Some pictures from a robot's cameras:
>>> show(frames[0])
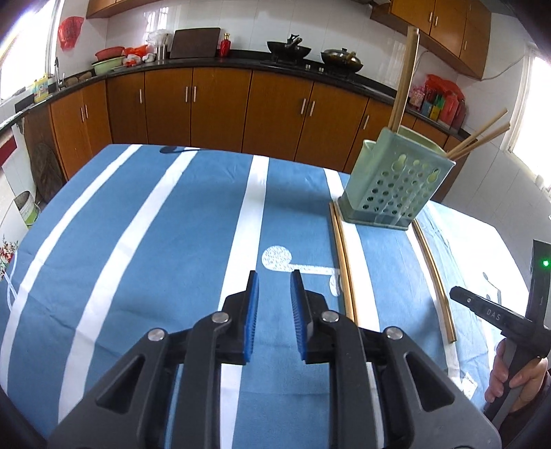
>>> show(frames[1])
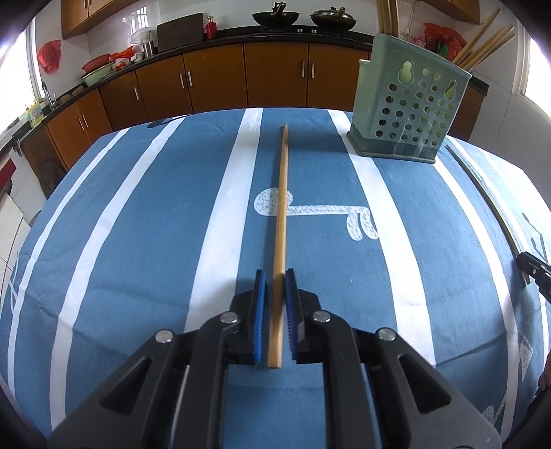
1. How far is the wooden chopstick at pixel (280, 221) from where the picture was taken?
6.1 in from the camera.
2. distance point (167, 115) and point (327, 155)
Looks like 57.0 in.
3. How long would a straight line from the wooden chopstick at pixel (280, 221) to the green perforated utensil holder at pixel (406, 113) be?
Close to 7.1 in.
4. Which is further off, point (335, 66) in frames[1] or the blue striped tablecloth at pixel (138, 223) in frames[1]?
Point (335, 66) in frames[1], I'd say.
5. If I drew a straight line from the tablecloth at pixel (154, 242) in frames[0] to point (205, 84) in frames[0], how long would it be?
Close to 49.9 in.
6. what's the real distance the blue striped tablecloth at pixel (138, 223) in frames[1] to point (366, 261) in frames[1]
Around 7.4 in.
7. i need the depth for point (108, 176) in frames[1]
Point (108, 176) in frames[1] sits about 8.3 in away.
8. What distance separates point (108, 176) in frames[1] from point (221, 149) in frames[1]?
Just about 6.3 in.
